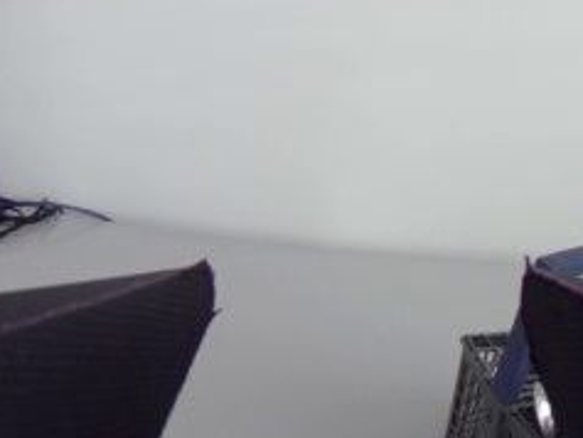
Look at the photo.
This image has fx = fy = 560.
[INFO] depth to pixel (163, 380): 9.1 cm.
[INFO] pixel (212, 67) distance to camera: 77.0 cm.
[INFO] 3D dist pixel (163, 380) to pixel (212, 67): 72.6 cm.
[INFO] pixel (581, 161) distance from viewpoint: 76.2 cm.
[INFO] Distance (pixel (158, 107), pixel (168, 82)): 4.0 cm.
